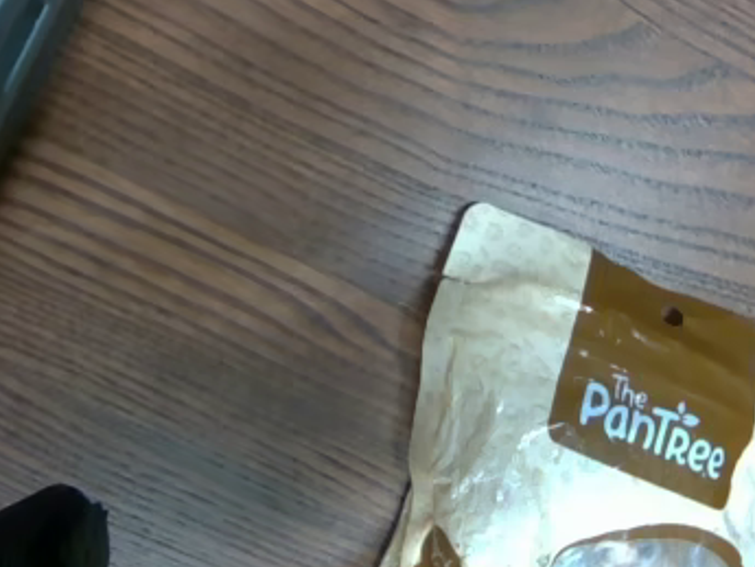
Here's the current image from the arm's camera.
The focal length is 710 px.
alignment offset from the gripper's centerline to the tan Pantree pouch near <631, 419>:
0.060 m right and 0.060 m down
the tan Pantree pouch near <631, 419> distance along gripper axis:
0.103 m
